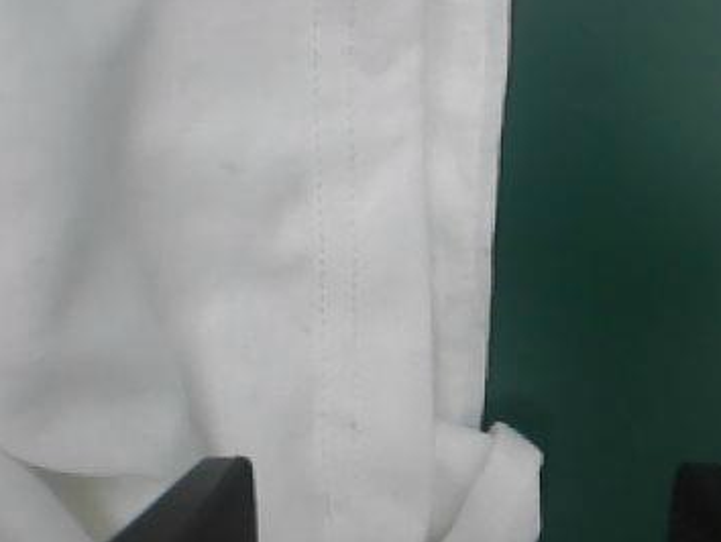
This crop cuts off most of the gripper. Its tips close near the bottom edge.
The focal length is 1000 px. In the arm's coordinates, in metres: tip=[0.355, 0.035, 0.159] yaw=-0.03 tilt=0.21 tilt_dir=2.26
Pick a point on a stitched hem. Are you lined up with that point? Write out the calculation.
Stitched hem: at (341, 235)
Where the gripper would land: (512, 346)
Gap right in the image ≈ -0.033 m
Gap up in the image ≈ 0.023 m
Image right, in the arm's axes = (cos(yaw), sin(yaw)) = (cos(-0.03), sin(-0.03)) = (1.000, -0.030)
Image up, in the arm's axes = (-sin(yaw), cos(yaw)) = (0.030, 1.000)
Move = gap right × image right + gap up × image up = -0.033 × (1.000, -0.030) + 0.023 × (0.030, 1.000) = (-0.032, 0.024) m
Goal = tip + move = (0.355, 0.035) + (-0.032, 0.024) = (0.323, 0.059) m
Distance to move = √((-0.032)² + 0.024²) = 0.040 m
Lined up (within 0.02 m)? 0.040 ≥ 0.02, so no
